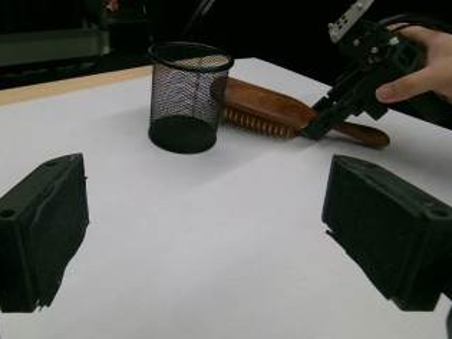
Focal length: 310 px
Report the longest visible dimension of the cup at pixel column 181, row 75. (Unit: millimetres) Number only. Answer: 128
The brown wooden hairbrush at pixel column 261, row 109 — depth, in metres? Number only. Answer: 0.389
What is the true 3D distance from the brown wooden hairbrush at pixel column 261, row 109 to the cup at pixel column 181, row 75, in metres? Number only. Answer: 0.135
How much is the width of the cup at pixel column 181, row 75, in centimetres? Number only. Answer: 7.6
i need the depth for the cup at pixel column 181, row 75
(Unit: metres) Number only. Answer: 0.298
